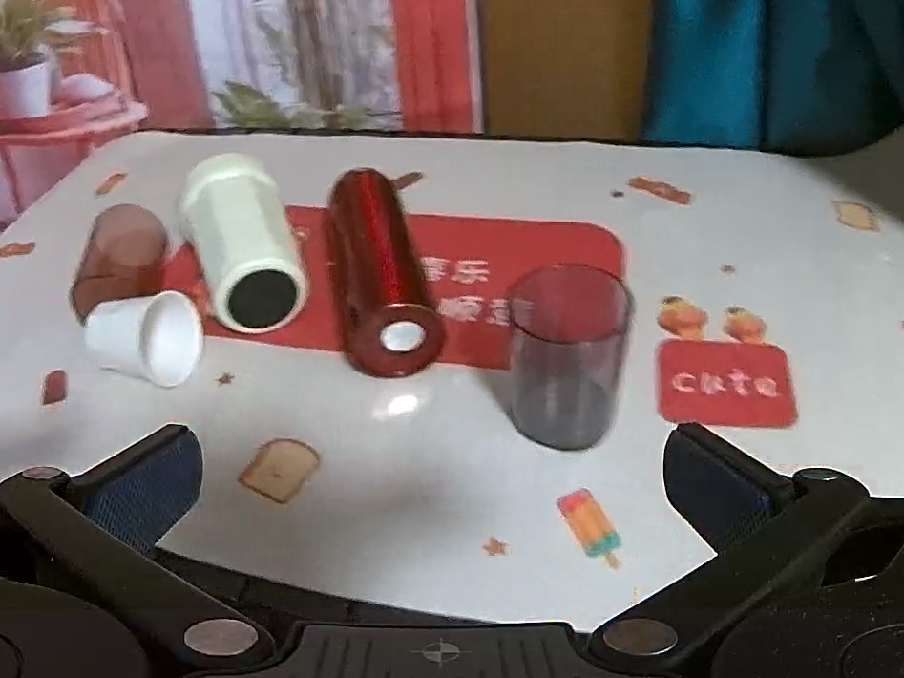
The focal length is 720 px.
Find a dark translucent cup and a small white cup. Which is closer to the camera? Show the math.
Dark translucent cup: pixel (569, 315), depth: about 39.5 cm
Small white cup: pixel (150, 336), depth: about 45.1 cm
Comparison: 39.5 < 45.1
Closer: dark translucent cup
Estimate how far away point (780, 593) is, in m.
0.064
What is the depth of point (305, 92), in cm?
97.0
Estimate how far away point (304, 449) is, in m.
0.425
